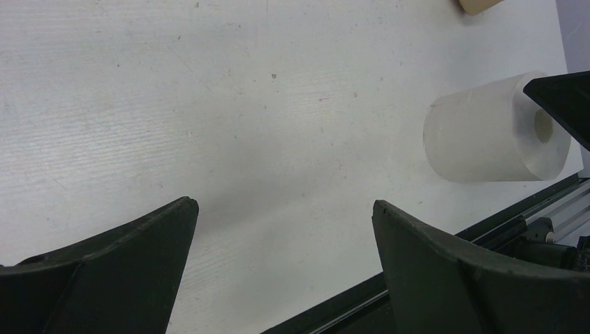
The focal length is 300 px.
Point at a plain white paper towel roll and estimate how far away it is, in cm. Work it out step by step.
Location: (497, 140)
Endpoints: (482, 85), (507, 180)
Size in the image = sqrt((507 - 482)^2 + (180 - 85)^2) = 98 px
True size: about 10.2 cm
Depth = focal length * true size / size in the image = 300 * 10.2 / 98 = 31.2 cm
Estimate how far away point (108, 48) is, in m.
0.222
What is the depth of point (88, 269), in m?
0.072
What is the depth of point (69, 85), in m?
0.210
